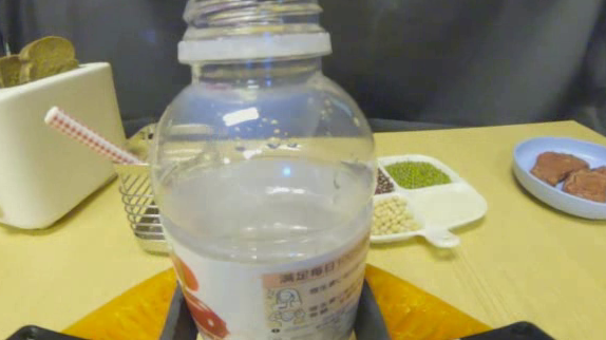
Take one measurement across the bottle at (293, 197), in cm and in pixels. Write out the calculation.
Real span ≈ 6.1 cm
Edges: (153, 188), (371, 203)
Span in the image = sqrt((371 - 153)^2 + (203 - 188)^2) = 219 px
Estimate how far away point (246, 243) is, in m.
0.081
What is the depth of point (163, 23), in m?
0.620
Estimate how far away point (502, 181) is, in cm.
34.5
